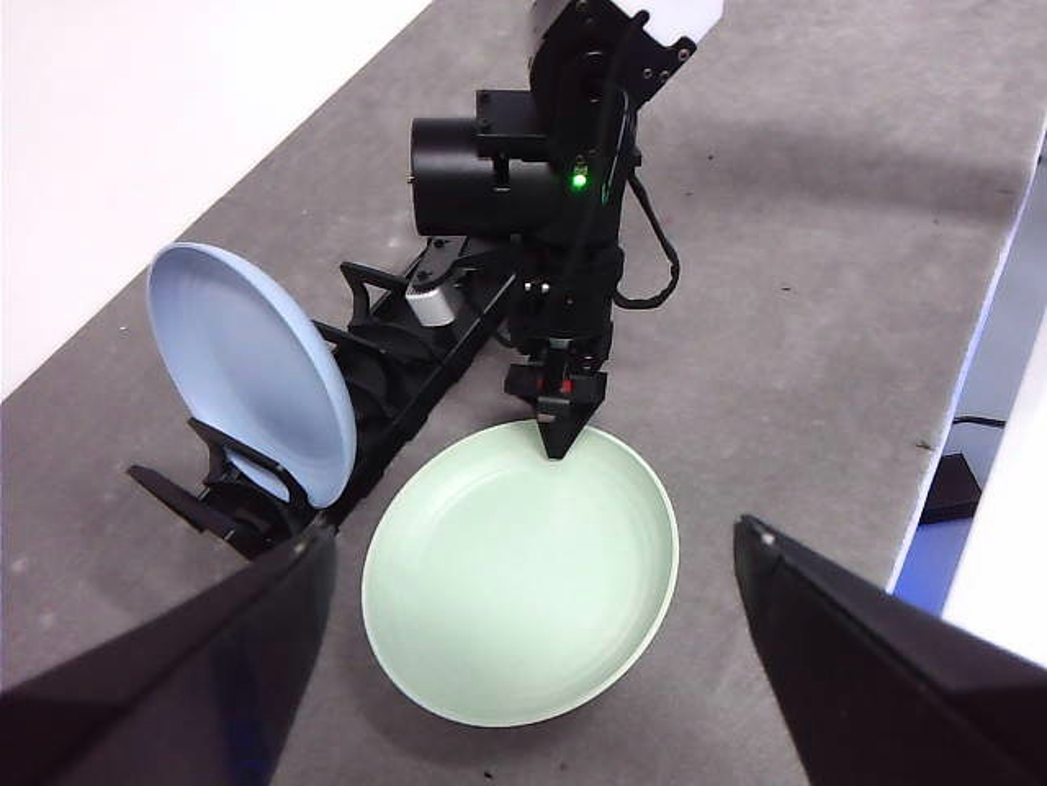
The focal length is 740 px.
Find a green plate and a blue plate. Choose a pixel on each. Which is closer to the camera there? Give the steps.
Green plate: pixel (519, 596), depth ~ 46.4 cm
Blue plate: pixel (244, 362), depth ~ 53.6 cm
Comparison: 46.4 < 53.6
Answer: green plate
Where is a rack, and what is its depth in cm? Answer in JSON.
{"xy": [395, 385], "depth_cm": 55.8}
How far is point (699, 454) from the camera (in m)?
0.49
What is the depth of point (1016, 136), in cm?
59.8
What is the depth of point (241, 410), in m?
0.56
